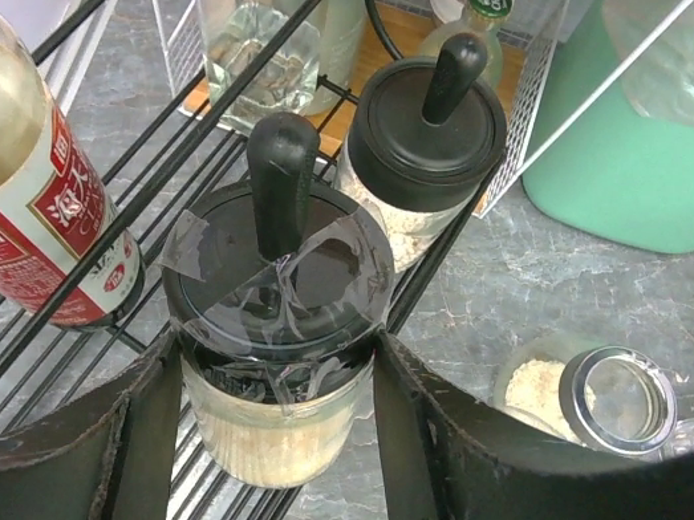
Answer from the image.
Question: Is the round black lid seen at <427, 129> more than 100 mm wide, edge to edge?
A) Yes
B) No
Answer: B) No

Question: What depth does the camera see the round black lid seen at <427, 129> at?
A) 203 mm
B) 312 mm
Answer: A) 203 mm

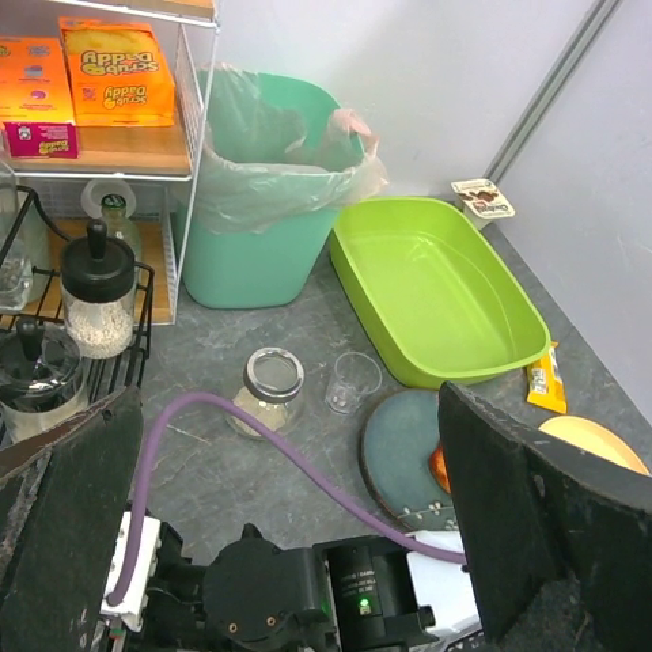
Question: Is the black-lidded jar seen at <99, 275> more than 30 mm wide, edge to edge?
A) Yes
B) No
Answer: A) Yes

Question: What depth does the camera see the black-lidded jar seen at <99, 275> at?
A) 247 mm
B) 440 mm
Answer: B) 440 mm

